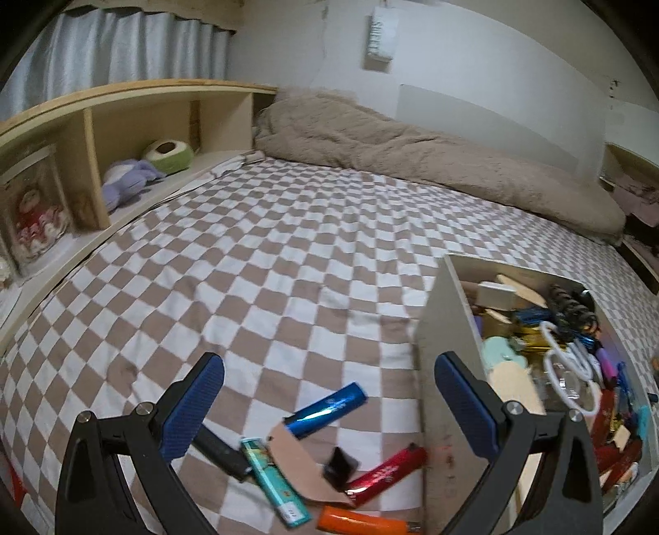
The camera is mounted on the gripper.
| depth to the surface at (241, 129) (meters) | 0.823 |
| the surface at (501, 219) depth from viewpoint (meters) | 0.675 |
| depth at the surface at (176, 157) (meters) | 0.575 |
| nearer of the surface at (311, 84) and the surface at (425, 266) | surface at (425, 266) |
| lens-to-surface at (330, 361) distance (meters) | 0.253 |
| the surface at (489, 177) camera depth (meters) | 0.780 |
